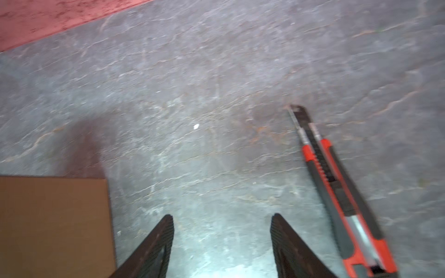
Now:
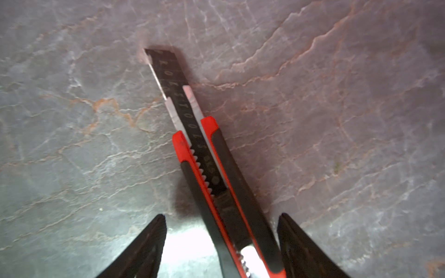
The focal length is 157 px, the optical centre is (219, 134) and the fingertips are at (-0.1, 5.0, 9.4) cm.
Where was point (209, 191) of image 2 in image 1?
[326, 179]
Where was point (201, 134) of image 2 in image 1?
[319, 148]
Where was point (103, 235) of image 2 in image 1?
[254, 198]
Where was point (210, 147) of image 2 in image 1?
[326, 154]
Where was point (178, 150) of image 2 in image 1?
[306, 154]
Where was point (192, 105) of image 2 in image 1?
[314, 132]
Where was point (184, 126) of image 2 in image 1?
[310, 142]
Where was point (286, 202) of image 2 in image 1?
[379, 200]
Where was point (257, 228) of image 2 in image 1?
[361, 206]
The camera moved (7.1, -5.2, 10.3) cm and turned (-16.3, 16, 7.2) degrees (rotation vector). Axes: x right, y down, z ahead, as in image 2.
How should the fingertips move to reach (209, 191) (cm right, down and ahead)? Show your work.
Match in image 1: (326, 179)
Lens distortion: small
With the camera's turn undone = (326, 179) rotated by (16.3, -16, -7.2) degrees = (270, 121)
Parallax in y = 121 - 191 = -70 px
Pixels from centre = 121 - 134 = -13 px
Depth = (focal length * move down - pixels from centre * move ahead) / parallax = (157 * (-5.2) - (-13) * 10.3) / (-70) = (-816.4 - (-133.9)) / (-70) = -682.5 / (-70) = 9.8 cm
Right of the camera: about -0.6 cm
Down from the camera: about 3.3 cm
From the fingertips = (right, down, depth) - fingertips = (-0.6, 3.3, 9.8) - (-0.1, 5.0, 9.4) = (-0.5, -1.7, 0.4) cm
If I closed now, would that point be between the fingertips? maybe
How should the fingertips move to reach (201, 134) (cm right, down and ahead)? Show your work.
Match in image 1: (319, 148)
Lens distortion: small
With the camera's turn undone = (319, 148) rotated by (16.3, -16, -7.2) degrees = (265, 95)
Parallax in x = 265 - 201 = 64 px
Pixels from centre = 265 - 219 = 46 px
Depth = (focal length * move right - pixels from centre * move ahead) / parallax = (157 * 7.1 - 46 * 10.3) / 64 = (1114.7 - 473.8) / 64 = 640.9 / 64 = 10.0 cm
Right of the camera = (x - centre x) * depth / focal length = (201 - 219) * 10.0 / 157 = -1.1 cm
Down from the camera = (y - centre y) * depth / focal length = (134 - 134) * 10.0 / 157 = 0.0 cm
From the fingertips = (right, down, depth) - fingertips = (-1.1, 0.0, 10.0) - (-0.1, 5.0, 9.4) = (-1.0, -5.0, 0.6) cm
If I closed now, would that point be between the fingertips? no
